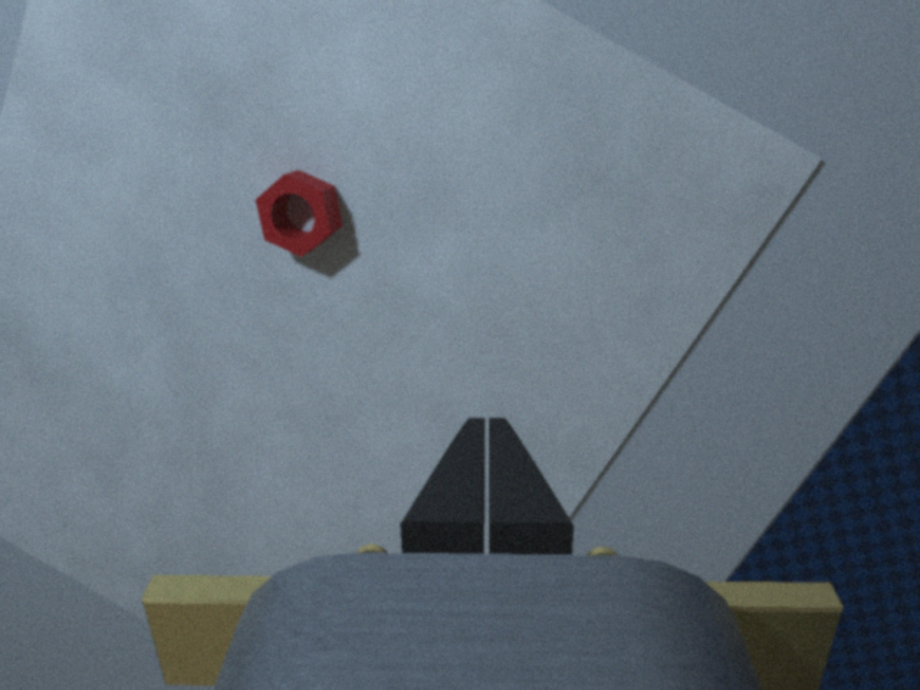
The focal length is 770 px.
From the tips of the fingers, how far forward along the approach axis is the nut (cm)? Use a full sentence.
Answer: In the gripper's forward direction, the gap from the tips to the nut measures 19.4 cm.
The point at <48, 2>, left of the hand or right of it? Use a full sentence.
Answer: Relative to my fingers, the point at <48, 2> is on my left.
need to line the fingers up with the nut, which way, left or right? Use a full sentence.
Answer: To bring the tool in line with the nut, nudge it left.
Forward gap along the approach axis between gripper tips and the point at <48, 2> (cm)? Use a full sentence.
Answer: Depth-wise, along the approach, the point at <48, 2> lies in front of the fingers by 23.3 cm.
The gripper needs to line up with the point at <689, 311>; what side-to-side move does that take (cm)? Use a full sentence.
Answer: The left-right offset of the point at <689, 311> with respect to the end effector is 8.9 cm right.
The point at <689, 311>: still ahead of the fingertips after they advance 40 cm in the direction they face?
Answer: no
